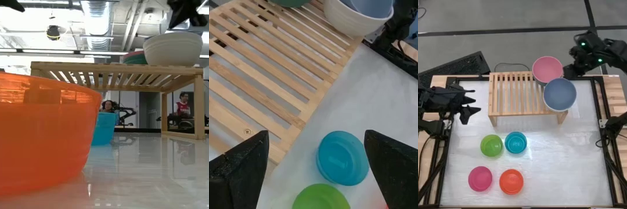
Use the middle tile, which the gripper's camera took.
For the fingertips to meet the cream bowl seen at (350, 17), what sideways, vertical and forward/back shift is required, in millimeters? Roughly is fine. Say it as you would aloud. Right eighty-five millimetres, then up ninety-four millimetres, then forward two hundred ninety-six millimetres
